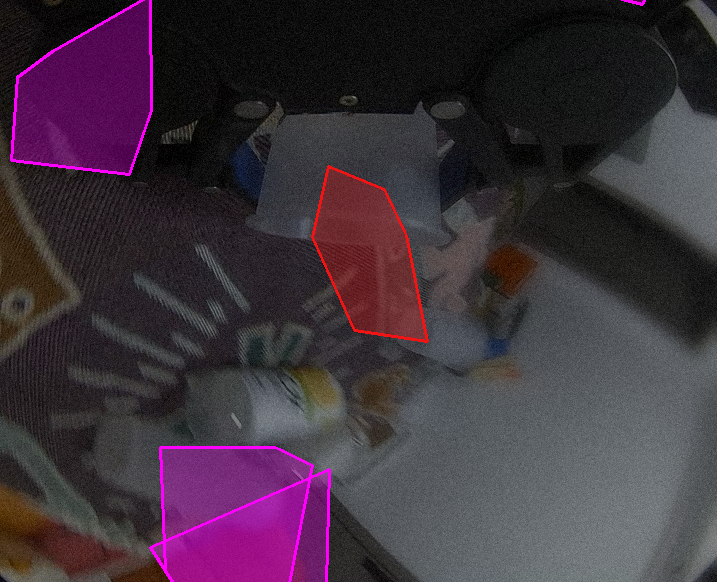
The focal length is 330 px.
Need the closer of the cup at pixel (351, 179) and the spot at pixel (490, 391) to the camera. The cup at pixel (351, 179).
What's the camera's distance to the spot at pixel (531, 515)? 48.9 inches.
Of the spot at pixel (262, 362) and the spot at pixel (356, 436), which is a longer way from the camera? The spot at pixel (356, 436).
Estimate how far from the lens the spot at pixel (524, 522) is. 48.0 inches.
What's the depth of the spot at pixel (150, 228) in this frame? 6.3 inches.
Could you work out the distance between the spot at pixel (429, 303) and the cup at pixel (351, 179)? 13.7 inches.
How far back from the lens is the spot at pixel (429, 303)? 17.0 inches.
